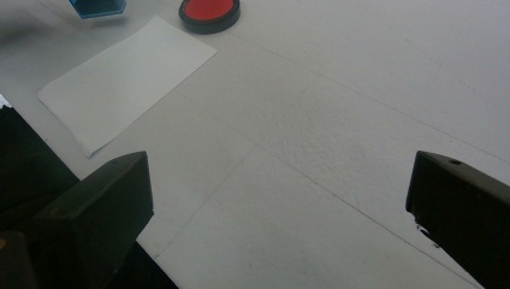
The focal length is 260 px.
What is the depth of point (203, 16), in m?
0.281
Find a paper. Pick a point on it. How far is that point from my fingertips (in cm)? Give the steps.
Where the fingertips would meet: at (275, 159), depth ≈ 11.2 cm
Paper: at (100, 96), depth ≈ 24.8 cm
Ahead = object depth - fingertip depth = 24.8 - 11.2 = 13.6 cm
Right of the fingertips ≈ -15.6 cm
Down from the fingertips ≈ -5.2 cm
Total distance = sqrt(ahead^2 + right^2 + down^2) = sqrt(13.6^2 + (-15.6)^2 + (-5.2)^2) = 21.3 cm
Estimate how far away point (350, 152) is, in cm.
19.6
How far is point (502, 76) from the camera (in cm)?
21.9
